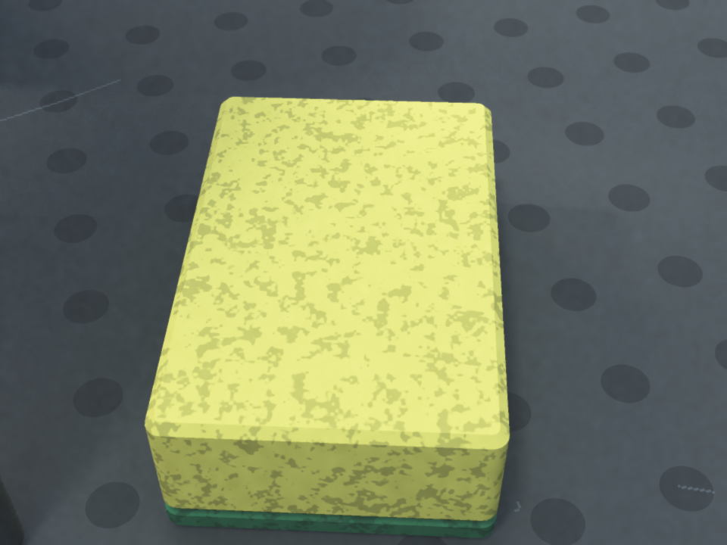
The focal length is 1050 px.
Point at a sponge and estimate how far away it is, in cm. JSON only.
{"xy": [338, 325], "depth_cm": 22.3}
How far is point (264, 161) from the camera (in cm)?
26.1
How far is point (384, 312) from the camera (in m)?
0.226
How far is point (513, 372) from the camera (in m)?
0.260
